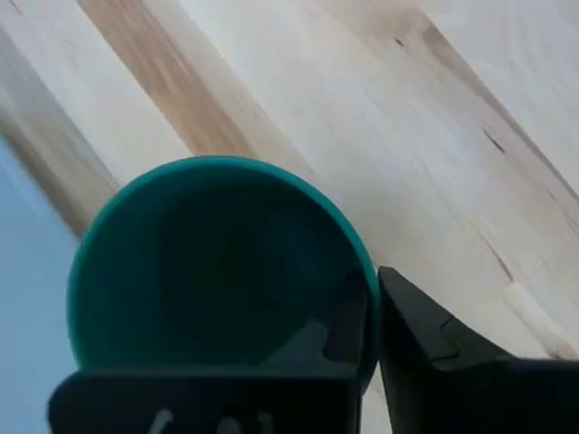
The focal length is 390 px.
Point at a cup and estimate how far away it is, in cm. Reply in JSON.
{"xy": [210, 265], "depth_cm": 15.4}
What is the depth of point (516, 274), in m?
0.190
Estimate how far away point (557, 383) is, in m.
0.034
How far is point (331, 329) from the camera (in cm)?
6.9
